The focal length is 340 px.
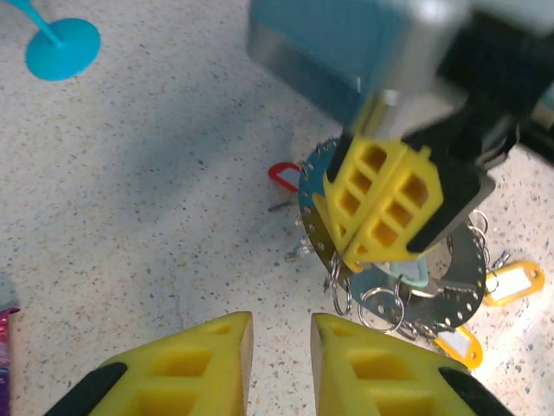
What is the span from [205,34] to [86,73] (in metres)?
0.118

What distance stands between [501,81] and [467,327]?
22.5 cm

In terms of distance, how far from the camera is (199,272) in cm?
25.1

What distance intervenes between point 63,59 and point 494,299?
0.419 meters

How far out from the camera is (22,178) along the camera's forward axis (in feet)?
0.939

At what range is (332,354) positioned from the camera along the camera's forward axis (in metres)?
0.068

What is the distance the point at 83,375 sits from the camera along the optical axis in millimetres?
235

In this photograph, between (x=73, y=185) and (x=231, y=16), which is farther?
(x=231, y=16)

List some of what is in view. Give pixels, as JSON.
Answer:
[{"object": "keyring", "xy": [454, 287]}]

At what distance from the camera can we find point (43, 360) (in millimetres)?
239

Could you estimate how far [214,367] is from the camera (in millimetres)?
64

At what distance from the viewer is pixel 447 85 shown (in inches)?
2.04

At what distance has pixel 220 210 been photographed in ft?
0.870

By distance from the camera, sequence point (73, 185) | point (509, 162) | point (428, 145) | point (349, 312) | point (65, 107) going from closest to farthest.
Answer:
point (428, 145) < point (349, 312) < point (509, 162) < point (73, 185) < point (65, 107)

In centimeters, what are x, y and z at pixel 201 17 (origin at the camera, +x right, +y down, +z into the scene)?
(-7.4, -18.6, 32.7)

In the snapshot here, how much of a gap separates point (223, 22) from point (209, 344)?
1.075 ft

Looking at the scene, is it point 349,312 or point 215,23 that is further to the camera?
point 215,23

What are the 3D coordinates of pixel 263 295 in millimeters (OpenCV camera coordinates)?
(-10, 64, 243)
